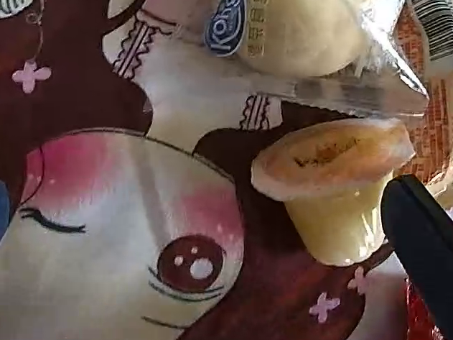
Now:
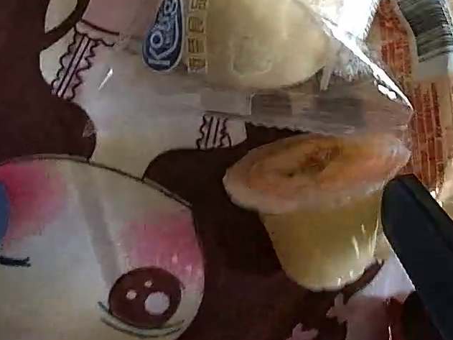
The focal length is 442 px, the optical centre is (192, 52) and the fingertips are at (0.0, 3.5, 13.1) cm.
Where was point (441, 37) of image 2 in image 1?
[450, 40]
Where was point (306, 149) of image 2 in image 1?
[327, 138]
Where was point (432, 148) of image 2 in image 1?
[440, 134]
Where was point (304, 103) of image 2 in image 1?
[334, 91]
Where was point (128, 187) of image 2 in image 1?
[179, 161]
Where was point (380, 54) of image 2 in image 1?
[401, 51]
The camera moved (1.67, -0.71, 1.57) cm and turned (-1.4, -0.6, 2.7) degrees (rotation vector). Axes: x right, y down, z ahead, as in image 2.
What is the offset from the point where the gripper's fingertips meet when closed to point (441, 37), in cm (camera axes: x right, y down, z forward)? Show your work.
Match in image 1: (450, 40)
Lens distortion: too large to triangulate
Estimated depth: about 11.6 cm
Right of the camera: about 7.4 cm
Down from the camera: about -0.4 cm
Offset = (right, down, depth) - fingertips = (7.4, -0.4, 11.6) - (0.0, 3.5, 13.1) = (7.4, -3.9, -1.5) cm
Between the fingers? no
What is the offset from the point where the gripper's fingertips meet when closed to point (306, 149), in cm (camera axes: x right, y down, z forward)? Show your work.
Match in image 1: (327, 138)
Lens distortion: too large to triangulate
Estimated depth: about 11.7 cm
Right of the camera: about 3.1 cm
Down from the camera: about 2.7 cm
Offset = (right, down, depth) - fingertips = (3.1, 2.7, 11.7) - (0.0, 3.5, 13.1) = (3.1, -0.8, -1.4) cm
Between the fingers? maybe
